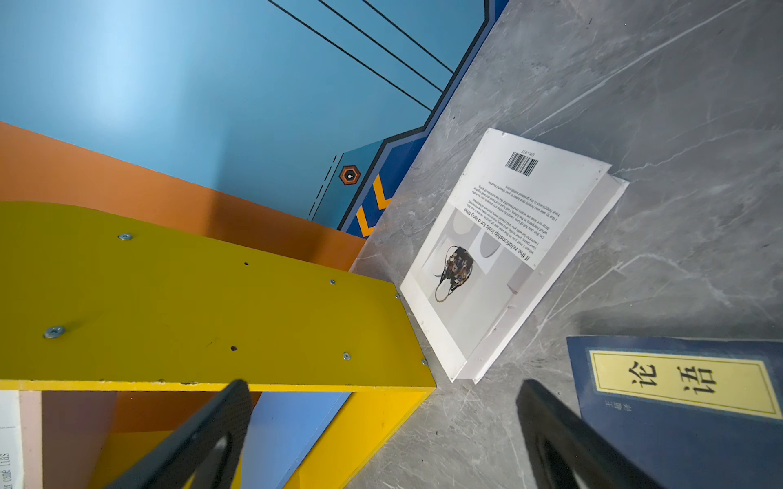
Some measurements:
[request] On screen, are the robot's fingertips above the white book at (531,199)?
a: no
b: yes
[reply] a
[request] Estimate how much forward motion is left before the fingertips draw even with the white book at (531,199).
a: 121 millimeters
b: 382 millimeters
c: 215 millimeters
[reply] c
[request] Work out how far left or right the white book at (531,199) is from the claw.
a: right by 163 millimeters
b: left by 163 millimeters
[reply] a
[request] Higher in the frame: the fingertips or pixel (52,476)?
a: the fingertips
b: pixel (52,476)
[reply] a
